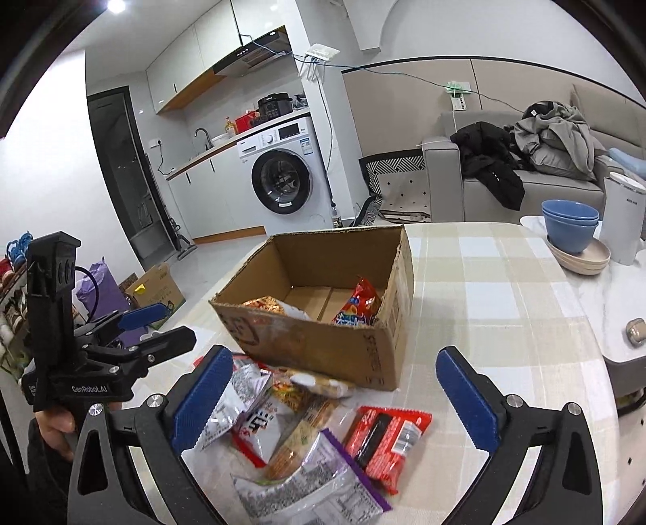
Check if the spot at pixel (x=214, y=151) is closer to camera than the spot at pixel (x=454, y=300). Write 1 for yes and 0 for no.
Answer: 0
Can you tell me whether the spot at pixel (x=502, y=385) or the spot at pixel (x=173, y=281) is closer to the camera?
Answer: the spot at pixel (x=502, y=385)
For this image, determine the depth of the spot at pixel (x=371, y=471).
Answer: 0.155 m
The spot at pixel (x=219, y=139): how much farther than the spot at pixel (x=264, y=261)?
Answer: 1.531 m
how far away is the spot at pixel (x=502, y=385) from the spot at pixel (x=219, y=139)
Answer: 2.571 m
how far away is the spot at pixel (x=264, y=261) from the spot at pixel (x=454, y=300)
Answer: 0.289 m
